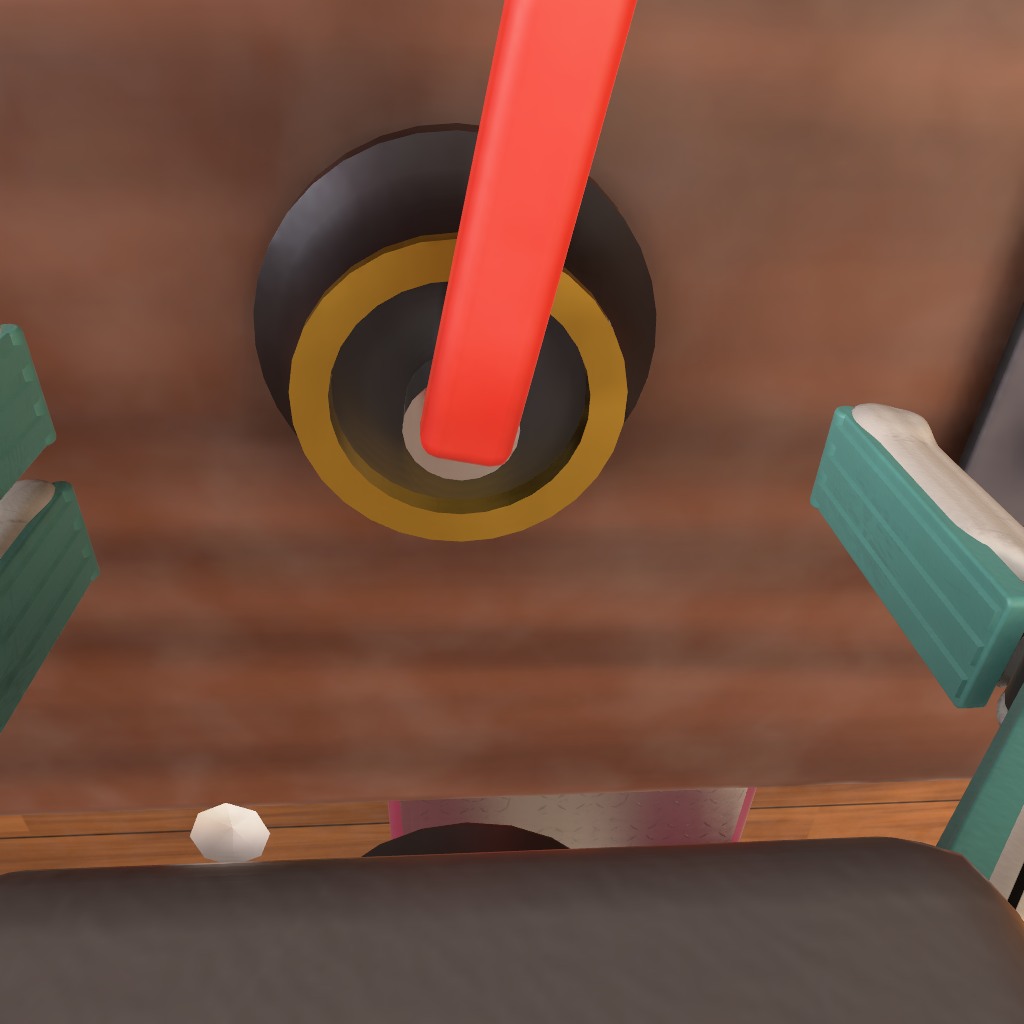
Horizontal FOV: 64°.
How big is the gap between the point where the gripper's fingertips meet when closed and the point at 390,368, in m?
0.053

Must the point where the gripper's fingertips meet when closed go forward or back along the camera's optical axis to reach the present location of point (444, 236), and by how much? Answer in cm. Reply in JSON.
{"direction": "forward", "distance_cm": 2.6}

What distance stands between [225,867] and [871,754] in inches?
13.52

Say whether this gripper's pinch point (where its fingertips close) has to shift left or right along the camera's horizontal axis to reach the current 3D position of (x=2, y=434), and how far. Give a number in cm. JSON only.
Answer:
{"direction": "left", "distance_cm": 5.9}

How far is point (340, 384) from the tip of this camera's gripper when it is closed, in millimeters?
57

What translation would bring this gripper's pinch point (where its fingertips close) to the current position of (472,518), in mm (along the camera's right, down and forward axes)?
(0, 11, 62)

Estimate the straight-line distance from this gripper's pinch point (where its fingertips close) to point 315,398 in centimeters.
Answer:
5.4

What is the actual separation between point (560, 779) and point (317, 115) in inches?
9.53

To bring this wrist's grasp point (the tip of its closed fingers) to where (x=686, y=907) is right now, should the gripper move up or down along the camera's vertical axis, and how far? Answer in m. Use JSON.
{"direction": "down", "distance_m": 0.019}

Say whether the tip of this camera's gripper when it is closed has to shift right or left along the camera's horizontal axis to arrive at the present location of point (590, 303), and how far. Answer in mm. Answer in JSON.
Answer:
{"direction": "right", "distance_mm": 25}

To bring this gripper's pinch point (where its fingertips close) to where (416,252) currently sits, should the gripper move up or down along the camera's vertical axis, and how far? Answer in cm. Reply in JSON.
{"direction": "up", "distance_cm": 4.0}

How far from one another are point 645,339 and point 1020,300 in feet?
0.332

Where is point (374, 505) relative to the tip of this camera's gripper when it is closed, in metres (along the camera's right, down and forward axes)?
(-0.023, 0.008, 0.058)

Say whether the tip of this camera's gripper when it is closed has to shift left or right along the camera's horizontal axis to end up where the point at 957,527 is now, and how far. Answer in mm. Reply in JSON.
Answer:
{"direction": "right", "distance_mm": 65}

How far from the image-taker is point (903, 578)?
0.113 metres

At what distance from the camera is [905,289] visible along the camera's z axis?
0.211 m

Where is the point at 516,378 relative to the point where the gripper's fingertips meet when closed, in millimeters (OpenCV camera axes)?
(10, -15, 14)

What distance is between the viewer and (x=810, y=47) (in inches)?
6.98

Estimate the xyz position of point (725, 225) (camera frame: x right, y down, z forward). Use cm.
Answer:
(5.1, -6.9, 19.8)

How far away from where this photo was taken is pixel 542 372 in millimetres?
180
